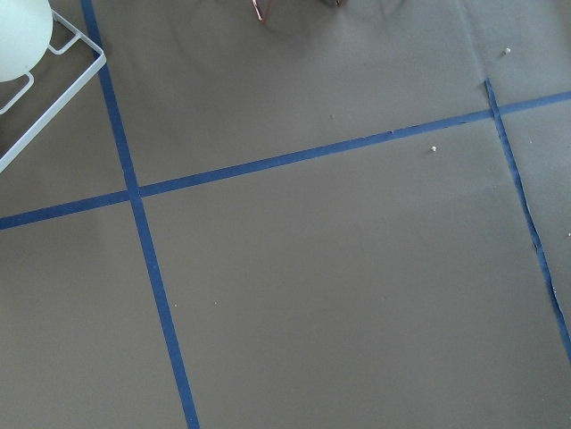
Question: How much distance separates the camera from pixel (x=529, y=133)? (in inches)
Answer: Roughly 19.0 in.

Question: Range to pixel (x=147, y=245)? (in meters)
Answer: It's 0.374 m away.

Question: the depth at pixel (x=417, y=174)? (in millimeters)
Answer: It's about 443 mm away.

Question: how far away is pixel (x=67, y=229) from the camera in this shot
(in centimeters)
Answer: Depth: 36.0 cm.

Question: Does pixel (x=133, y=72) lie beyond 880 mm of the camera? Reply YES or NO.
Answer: NO.

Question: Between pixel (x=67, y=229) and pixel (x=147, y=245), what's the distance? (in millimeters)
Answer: 68 mm or so.

